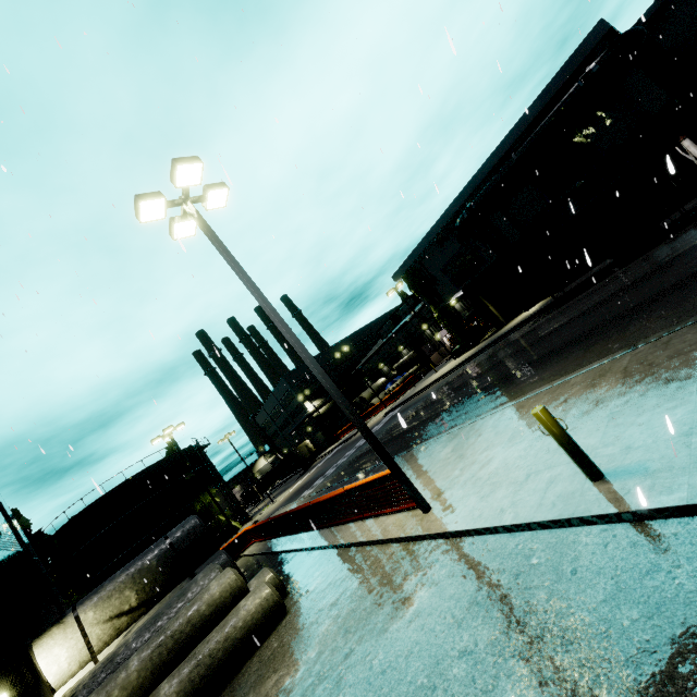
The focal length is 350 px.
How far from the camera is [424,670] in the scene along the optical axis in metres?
4.24

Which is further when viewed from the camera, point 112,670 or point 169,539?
point 169,539

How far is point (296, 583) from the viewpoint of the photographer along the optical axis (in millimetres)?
10406

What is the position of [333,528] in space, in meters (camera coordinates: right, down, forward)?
(-0.51, 6.30, 12.19)

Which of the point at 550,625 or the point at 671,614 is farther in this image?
the point at 550,625

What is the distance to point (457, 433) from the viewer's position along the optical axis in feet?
37.9

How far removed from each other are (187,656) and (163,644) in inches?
24.3

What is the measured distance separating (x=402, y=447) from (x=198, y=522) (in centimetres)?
969

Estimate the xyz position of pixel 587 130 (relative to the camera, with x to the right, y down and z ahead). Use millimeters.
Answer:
(15005, -13706, 21875)

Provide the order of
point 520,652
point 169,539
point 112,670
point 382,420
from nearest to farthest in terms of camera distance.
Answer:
point 520,652 < point 112,670 < point 169,539 < point 382,420

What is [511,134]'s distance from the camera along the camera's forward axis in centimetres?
2367

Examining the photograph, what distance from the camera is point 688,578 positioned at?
306cm

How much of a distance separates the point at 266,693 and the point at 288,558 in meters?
7.83

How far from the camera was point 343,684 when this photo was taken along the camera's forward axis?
198 inches

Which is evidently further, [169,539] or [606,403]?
[169,539]

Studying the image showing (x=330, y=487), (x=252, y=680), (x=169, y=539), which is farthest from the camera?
(x=330, y=487)

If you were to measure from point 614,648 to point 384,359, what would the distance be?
53818 millimetres

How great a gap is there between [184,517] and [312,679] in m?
39.5

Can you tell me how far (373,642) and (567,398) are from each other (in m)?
6.20

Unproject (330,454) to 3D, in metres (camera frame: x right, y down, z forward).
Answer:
(-2.47, 14.61, 47.94)

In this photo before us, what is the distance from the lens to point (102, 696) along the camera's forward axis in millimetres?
7316

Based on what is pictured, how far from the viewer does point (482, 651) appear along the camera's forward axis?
12.7 ft

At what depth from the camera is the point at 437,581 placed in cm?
561
